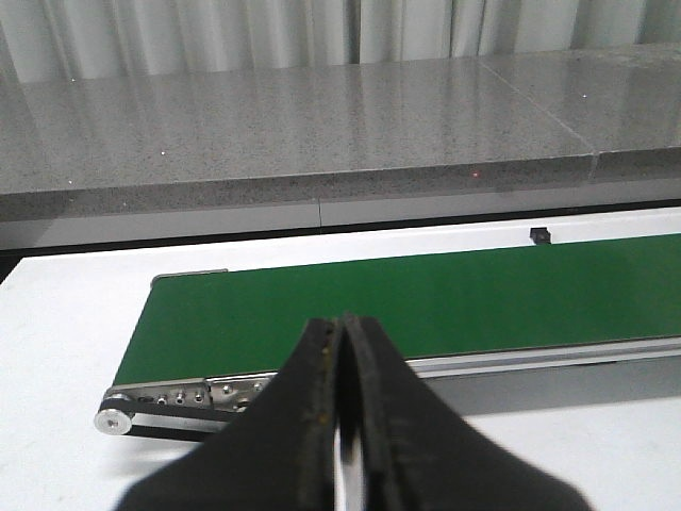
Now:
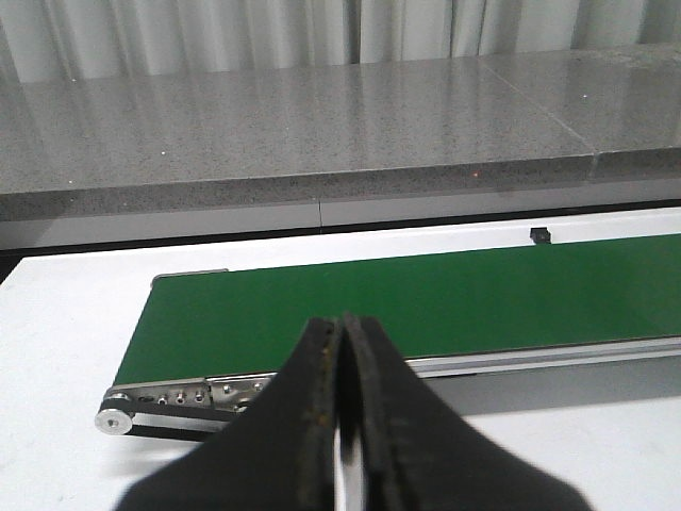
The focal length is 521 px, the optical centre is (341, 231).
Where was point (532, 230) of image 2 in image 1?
[532, 230]
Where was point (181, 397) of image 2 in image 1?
[180, 397]
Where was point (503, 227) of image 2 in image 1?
[504, 227]
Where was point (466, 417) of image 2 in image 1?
[466, 417]
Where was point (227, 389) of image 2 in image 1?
[226, 389]
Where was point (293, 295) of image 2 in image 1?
[293, 295]
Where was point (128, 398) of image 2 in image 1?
[127, 398]
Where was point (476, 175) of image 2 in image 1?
[475, 175]
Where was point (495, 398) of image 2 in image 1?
[495, 398]
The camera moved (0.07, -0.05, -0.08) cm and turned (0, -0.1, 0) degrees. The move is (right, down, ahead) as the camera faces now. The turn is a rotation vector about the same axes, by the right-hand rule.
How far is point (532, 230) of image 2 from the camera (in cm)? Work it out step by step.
In image 1: (532, 230)
Lens distortion: small
Without the rotation = (532, 230) rotated by (0, 0.1, 0) degrees = (533, 230)
Shift in x = 533 - 532 = 1 px, too small to triangulate
Depth ≈ 69.4 cm
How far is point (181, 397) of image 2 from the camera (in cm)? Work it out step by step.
In image 1: (180, 397)
Lens distortion: small
Without the rotation = (180, 397) rotated by (0, 0.1, 0) degrees = (181, 397)
Shift in x = 181 - 181 = 0 px, too small to triangulate
Depth ≈ 41.2 cm
